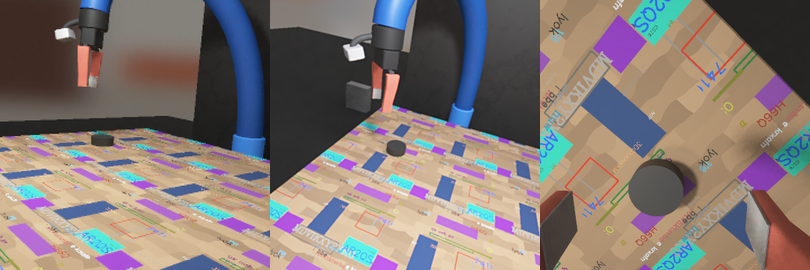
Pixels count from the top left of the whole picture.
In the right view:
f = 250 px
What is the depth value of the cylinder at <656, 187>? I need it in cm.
24.9 cm
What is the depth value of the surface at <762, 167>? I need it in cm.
25.5 cm
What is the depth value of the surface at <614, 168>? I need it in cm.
27.0 cm
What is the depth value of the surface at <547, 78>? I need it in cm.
25.2 cm
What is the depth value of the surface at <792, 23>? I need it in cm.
83.5 cm
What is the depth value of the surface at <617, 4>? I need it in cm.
22.9 cm
